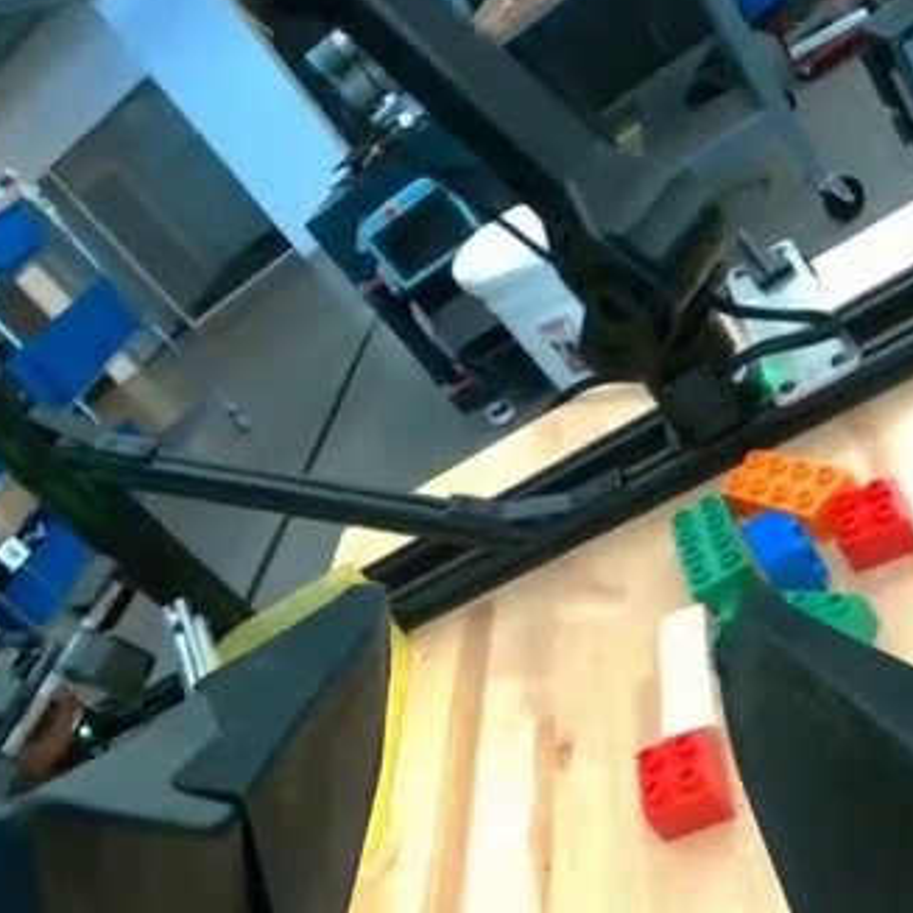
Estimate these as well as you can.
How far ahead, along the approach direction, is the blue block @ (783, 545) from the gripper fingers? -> 27.6 centimeters.
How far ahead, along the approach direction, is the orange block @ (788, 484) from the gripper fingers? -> 32.1 centimeters.
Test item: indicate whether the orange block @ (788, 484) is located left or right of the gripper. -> Right.
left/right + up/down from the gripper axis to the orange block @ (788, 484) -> 14.4 centimeters to the right; 11.0 centimeters down.
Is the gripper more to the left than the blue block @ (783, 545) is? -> Yes.
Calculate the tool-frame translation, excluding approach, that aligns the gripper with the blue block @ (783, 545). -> 12.9 centimeters to the right; 12.2 centimeters down.
